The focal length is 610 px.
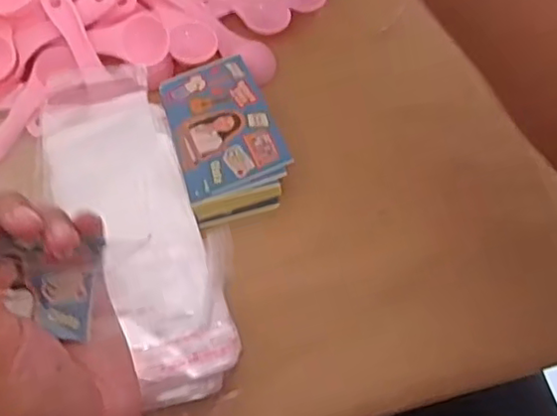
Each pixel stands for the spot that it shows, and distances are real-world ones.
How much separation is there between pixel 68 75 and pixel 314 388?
0.277 meters

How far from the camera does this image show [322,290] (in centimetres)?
43.0

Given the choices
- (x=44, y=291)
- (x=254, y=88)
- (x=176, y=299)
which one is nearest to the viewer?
(x=44, y=291)

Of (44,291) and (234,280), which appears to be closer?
(44,291)

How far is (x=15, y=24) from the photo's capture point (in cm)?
42.8

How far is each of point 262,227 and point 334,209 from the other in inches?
2.26

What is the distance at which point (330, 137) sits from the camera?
1.486 feet

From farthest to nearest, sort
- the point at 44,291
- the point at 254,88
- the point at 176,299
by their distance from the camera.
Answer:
the point at 254,88
the point at 176,299
the point at 44,291

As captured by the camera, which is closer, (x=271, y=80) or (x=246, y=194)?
(x=246, y=194)

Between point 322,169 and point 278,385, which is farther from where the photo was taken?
point 322,169

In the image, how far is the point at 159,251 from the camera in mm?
394

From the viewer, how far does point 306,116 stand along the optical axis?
456mm

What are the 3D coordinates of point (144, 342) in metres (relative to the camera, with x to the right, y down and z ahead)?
(-0.080, 0.080, 0.367)

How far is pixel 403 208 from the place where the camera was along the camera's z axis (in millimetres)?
449

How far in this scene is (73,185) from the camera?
0.403m

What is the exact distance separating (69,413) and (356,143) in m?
0.273

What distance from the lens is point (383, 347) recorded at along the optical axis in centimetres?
42.6

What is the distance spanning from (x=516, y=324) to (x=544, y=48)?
0.619ft

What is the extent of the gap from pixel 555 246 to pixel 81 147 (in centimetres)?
33.1

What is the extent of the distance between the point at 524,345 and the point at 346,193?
0.520 feet

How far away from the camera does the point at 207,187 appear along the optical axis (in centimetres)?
40.2

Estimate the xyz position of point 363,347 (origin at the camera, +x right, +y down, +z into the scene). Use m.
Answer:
(0.058, 0.096, 0.424)

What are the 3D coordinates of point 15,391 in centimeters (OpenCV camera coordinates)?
(-11.0, 7.7, 25.8)
